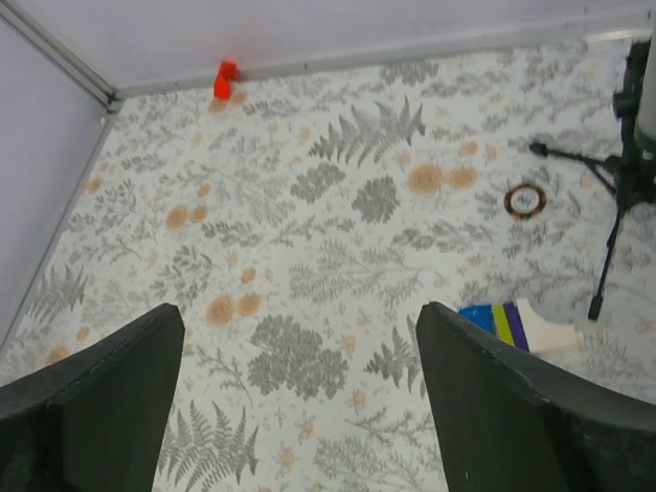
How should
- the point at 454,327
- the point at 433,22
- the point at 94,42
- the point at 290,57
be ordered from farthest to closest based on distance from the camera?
1. the point at 94,42
2. the point at 290,57
3. the point at 433,22
4. the point at 454,327

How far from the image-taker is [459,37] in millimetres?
665

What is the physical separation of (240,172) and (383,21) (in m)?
0.276

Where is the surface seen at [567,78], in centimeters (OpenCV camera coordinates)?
(25.9, -18.2, 57.6)

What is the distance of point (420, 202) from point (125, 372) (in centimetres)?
50.7

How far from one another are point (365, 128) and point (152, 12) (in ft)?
1.258

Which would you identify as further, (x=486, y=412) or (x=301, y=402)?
(x=301, y=402)

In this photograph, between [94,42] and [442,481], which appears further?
[94,42]

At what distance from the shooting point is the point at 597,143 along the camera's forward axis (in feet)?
1.736

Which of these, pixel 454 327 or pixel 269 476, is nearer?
pixel 454 327

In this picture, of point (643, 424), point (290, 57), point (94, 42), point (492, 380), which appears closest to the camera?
point (643, 424)

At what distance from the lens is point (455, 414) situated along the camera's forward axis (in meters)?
0.115

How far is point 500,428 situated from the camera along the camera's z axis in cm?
8.9

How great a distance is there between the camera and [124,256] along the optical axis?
74.7 centimetres

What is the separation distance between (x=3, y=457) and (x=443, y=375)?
92mm

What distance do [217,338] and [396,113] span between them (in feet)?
1.156

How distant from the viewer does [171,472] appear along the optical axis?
56.2cm

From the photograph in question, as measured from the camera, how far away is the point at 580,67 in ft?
1.886

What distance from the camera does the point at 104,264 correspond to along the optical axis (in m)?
0.759

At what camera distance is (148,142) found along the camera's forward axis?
0.846m

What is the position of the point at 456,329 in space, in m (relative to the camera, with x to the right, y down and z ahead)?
(0.028, 0.018, 0.117)

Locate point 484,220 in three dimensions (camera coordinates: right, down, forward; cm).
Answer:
(16.0, -2.6, 54.2)
